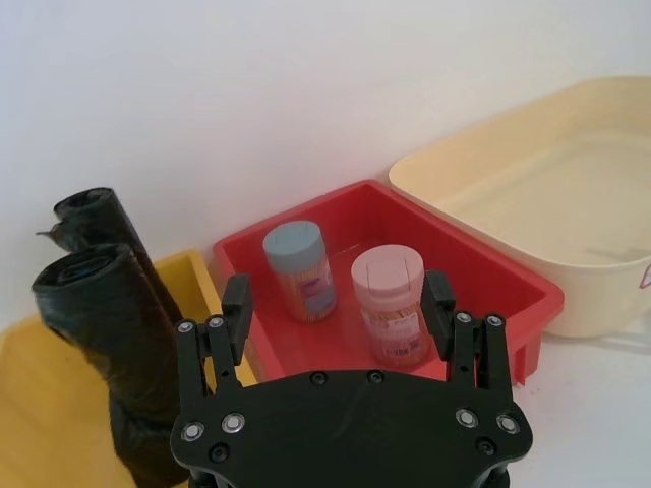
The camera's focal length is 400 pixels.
Q: Based on this photo, what's the distance between the garbage bag at <102, 329> and the point at <354, 341>? Tell me briefly.
A: Close to 20 centimeters.
Q: From the point at <220, 332>, how far is the point at <222, 94>? Tell me briefly.
A: About 26 centimeters apart.
Q: am i right that the garbage bag at <102, 329> is further from camera than the point at <59, 108>
A: no
Q: How far back from the lens is the point at <361, 56>? Tell me briefly.
A: Its depth is about 38 centimeters.
Q: closer to camera: the point at <220, 332> or the point at <305, 190>? Tell me briefly.
A: That's the point at <220, 332>.
Q: please estimate depth for the point at <323, 56>
Tell me briefly.
A: The depth is 37 centimeters.
Q: How distant is the point at <361, 56> from the point at <59, 108>? Tell me briefly.
A: I get 26 centimeters.
Q: How far away does the point at <354, 341> sit from the point where this was shot? Tell me briefly.
A: About 34 centimeters.
